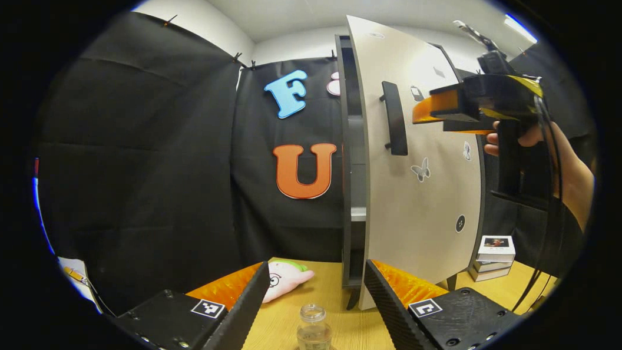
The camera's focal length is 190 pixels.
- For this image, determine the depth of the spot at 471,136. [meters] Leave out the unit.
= 0.322
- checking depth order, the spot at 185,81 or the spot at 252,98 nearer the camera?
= spot at 185,81
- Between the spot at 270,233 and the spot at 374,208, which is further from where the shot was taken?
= spot at 270,233
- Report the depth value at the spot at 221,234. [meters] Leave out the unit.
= 0.786
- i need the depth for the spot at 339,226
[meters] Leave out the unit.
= 0.787
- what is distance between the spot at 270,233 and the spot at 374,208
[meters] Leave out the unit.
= 0.732
